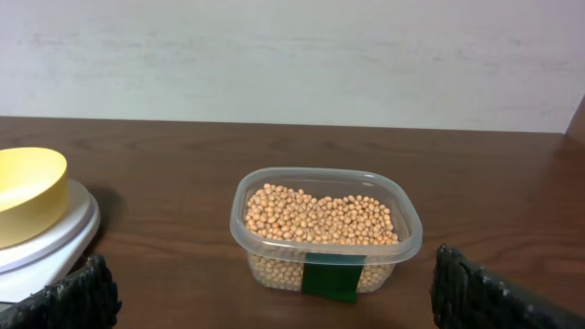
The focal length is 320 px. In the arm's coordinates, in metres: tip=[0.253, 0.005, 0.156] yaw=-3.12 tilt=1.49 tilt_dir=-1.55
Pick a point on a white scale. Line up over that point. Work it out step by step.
White scale: pixel (0, 275)
Where the gripper would land: below the image
Gap right in the image ~ -0.230 m
Gap up in the image ~ 0.130 m
Image right, in the arm's axes = (cos(yaw), sin(yaw)) = (cos(-3.12), sin(-3.12)) = (-1.000, -0.022)
Image up, in the arm's axes = (-sin(yaw), cos(yaw)) = (0.022, -1.000)
Move = gap right * image right + gap up * image up = -0.230 * (-1.000, -0.022) + 0.130 * (0.022, -1.000) = (0.233, -0.125) m
Target = tip + move = (0.253, 0.005) + (0.233, -0.125) = (0.486, -0.120) m
Distance to move = sqrt(0.233**2 + (-0.125)**2) = 0.264 m
Already lined up (within 0.02 m)? 0.264 >= 0.02, so no
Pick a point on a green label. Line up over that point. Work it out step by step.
Green label: pixel (329, 280)
Where the gripper would land: below the image
Gap right in the image ~ 0.055 m
Gap up in the image ~ 0.127 m
Image right, in the arm's axes = (cos(yaw), sin(yaw)) = (cos(-3.12), sin(-3.12)) = (-1.000, -0.022)
Image up, in the arm's axes = (-sin(yaw), cos(yaw)) = (0.022, -1.000)
Move = gap right * image right + gap up * image up = 0.055 * (-1.000, -0.022) + 0.127 * (0.022, -1.000) = (-0.052, -0.128) m
Target = tip + move = (0.253, 0.005) + (-0.052, -0.128) = (0.201, -0.123) m
Distance to move = sqrt((-0.052)**2 + (-0.128)**2) = 0.138 m
Already lined up (within 0.02 m)? 0.138 >= 0.02, so no
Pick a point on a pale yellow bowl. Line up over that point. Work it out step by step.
Pale yellow bowl: pixel (9, 180)
Where the gripper would land: below the image
Gap right in the image ~ -0.269 m
Gap up in the image ~ 0.219 m
Image right, in the arm's axes = (cos(yaw), sin(yaw)) = (cos(-3.12), sin(-3.12)) = (-1.000, -0.022)
Image up, in the arm's axes = (-sin(yaw), cos(yaw)) = (0.022, -1.000)
Move = gap right * image right + gap up * image up = -0.269 * (-1.000, -0.022) + 0.219 * (0.022, -1.000) = (0.274, -0.213) m
Target = tip + move = (0.253, 0.005) + (0.274, -0.213) = (0.527, -0.208) m
Distance to move = sqrt(0.274**2 + (-0.213)**2) = 0.347 m
Already lined up (within 0.02 m)? 0.347 >= 0.02, so no
